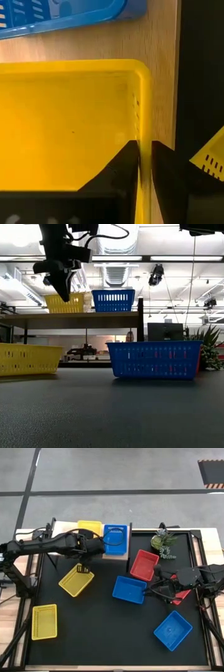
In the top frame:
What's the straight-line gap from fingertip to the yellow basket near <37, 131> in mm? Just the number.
103
